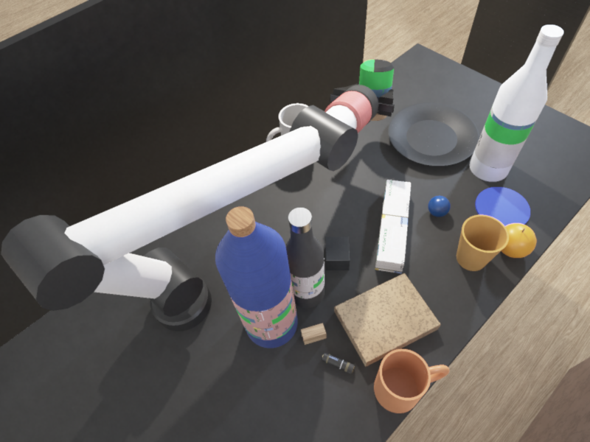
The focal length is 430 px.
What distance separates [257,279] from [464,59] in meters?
1.948

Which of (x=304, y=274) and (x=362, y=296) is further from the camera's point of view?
(x=362, y=296)

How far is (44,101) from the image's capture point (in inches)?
28.63

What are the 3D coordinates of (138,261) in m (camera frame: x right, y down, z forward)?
(-0.212, 0.054, 0.582)

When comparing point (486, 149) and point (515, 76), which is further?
point (486, 149)

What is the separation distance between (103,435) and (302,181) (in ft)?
1.829

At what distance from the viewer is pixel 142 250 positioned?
82.1 cm

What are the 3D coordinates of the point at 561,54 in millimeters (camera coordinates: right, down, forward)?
(1055, -661, 1707)

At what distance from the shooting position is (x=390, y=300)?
0.708 m

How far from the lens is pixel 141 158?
0.945 meters

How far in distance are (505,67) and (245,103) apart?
55.41 inches

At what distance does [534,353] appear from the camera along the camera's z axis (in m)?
1.554

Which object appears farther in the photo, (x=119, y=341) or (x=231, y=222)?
(x=119, y=341)

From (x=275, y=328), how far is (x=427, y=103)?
0.629 metres

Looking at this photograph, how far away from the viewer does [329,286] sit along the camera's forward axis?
2.471 ft

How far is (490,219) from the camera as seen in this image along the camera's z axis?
71.5cm

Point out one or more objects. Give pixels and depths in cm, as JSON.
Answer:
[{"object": "coaster", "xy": [503, 205], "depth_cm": 81.9}, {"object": "ball", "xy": [439, 206], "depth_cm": 79.0}, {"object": "box", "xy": [393, 227], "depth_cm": 77.1}, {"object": "block", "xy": [313, 334], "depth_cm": 68.4}]

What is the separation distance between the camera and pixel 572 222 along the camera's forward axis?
6.056ft
